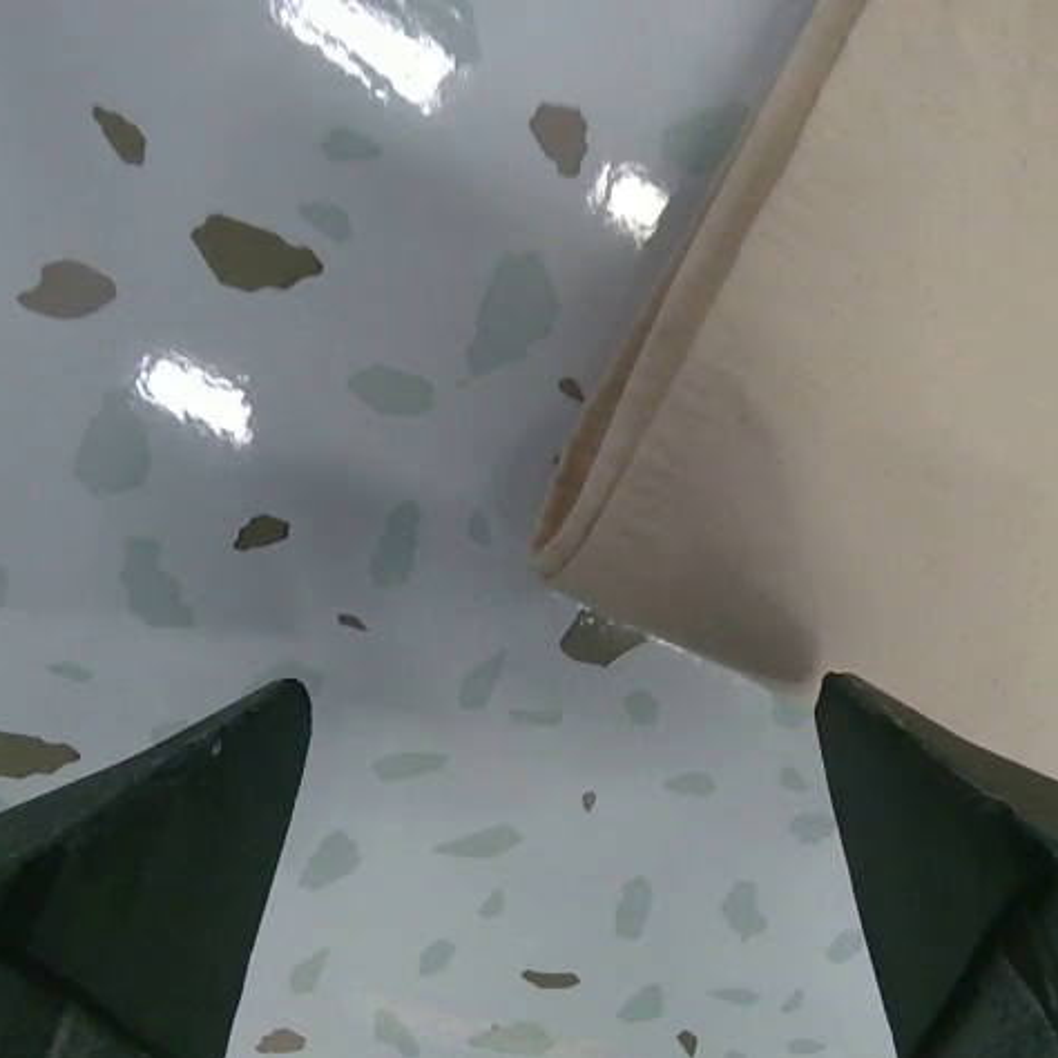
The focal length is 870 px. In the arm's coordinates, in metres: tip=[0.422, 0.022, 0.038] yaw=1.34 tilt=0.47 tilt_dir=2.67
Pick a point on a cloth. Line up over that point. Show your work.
Cloth: pixel (947, 425)
Spot straight below the gripper: (554, 621)
Error right in the image ≈ 0.073 m
Error up in the image ≈ 0.039 m
Image right, in the arm's axes = (cos(yaw), sin(yaw)) = (cos(1.34), sin(1.34)) = (0.229, 0.973)
Image up, in the arm's axes = (-sin(yaw), cos(yaw)) = (-0.973, 0.229)
Move = error right × image right + error up × image up = 0.073 × (0.229, 0.973) + 0.039 × (-0.973, 0.229) = (-0.021, 0.080) m
Goal = tip + move = (0.422, 0.022) + (-0.021, 0.080) = (0.401, 0.102) m
Distance to move = √((-0.021)² + 0.080²) = 0.083 m
Lined up before the move (within 0.02 m)? 0.083 ≥ 0.02, so no
